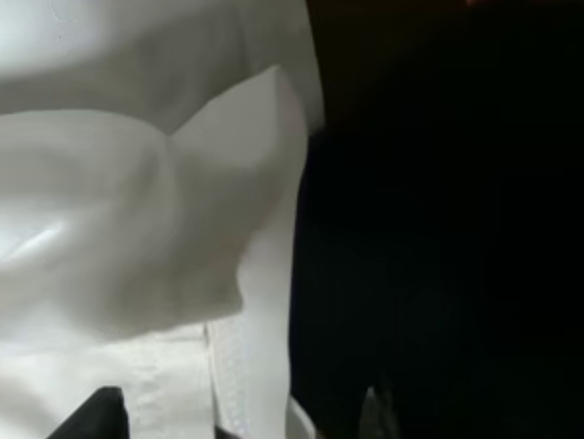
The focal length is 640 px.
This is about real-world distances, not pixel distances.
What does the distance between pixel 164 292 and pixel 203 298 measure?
0.035ft

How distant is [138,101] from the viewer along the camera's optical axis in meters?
0.18

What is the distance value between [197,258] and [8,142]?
61mm

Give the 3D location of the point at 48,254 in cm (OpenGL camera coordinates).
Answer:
(-6.6, -1.0, -16.7)

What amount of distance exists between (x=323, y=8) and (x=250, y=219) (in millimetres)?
68

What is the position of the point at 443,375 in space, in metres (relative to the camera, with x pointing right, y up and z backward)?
(0.034, -0.035, -0.148)

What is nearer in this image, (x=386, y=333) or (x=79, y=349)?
(x=386, y=333)

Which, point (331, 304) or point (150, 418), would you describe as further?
point (150, 418)

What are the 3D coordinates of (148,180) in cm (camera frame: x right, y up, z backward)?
(-3.8, 1.0, -16.6)

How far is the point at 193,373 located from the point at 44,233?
0.186ft

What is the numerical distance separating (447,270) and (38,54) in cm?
12.3

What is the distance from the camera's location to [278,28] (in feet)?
0.59

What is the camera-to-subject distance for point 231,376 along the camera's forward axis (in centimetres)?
17.4

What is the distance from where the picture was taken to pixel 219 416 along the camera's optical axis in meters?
0.18

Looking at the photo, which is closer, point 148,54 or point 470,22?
point 470,22

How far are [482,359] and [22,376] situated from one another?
12.3cm

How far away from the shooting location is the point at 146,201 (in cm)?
16.5

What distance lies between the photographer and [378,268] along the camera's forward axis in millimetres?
149

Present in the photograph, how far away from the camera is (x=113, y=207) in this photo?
0.542ft

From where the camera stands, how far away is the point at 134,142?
168 millimetres

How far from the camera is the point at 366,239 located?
149 mm
